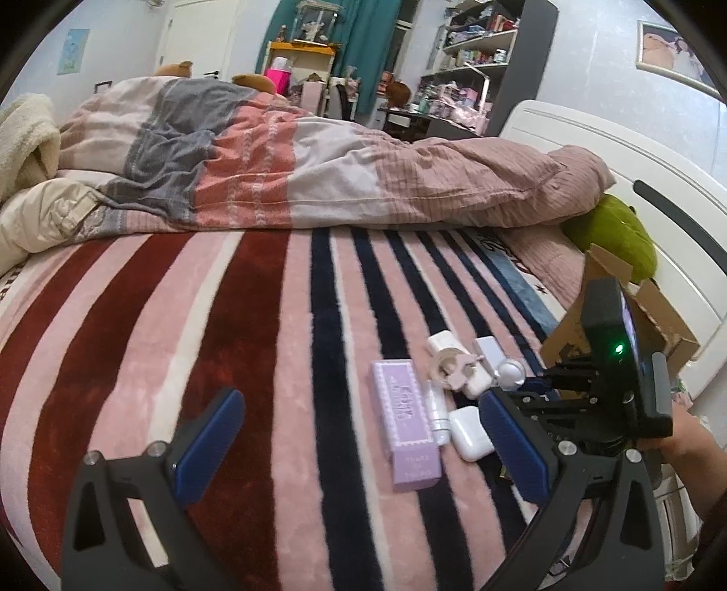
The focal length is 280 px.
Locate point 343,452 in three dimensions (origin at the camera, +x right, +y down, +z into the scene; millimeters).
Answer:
(-14, 107, 187)

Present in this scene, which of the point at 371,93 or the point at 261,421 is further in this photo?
the point at 371,93

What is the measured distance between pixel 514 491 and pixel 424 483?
0.316 feet

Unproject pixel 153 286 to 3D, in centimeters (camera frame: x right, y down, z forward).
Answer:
(-23.9, -2.5, 25.3)

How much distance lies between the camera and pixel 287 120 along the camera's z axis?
1.533 ft

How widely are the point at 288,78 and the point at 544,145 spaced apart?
2.12 m

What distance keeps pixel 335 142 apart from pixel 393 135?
1.82 m

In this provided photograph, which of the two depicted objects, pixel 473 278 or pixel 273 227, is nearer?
pixel 273 227

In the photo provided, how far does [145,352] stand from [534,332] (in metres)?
0.51

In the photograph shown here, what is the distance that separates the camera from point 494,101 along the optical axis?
1106 millimetres

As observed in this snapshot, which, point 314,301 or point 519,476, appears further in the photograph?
point 314,301

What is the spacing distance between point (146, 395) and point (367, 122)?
115.09 inches

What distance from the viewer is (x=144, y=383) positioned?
0.17 m

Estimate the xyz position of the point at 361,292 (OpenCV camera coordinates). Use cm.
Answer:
(-0.1, -1.9, 34.9)

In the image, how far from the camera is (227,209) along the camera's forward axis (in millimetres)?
376

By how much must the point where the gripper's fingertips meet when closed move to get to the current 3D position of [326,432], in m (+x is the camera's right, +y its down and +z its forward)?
(-0.028, 0.060, 0.065)

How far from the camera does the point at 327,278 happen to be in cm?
35.2

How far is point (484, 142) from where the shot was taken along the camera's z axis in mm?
528

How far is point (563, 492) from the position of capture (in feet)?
0.15

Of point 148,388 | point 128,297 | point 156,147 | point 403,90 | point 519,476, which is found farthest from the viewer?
point 403,90

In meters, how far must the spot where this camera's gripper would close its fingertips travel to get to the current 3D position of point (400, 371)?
0.11

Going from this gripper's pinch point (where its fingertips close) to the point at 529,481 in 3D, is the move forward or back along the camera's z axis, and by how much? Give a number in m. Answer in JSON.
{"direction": "back", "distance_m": 0.069}

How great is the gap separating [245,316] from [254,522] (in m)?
0.19

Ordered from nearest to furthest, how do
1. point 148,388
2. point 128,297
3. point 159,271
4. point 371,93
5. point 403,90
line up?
point 148,388 < point 128,297 < point 159,271 < point 403,90 < point 371,93

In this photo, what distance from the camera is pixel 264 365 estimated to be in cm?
22.7

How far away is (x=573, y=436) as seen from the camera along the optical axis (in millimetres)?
136

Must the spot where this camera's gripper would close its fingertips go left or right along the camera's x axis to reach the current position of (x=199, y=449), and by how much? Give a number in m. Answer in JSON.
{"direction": "left", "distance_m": 0.051}
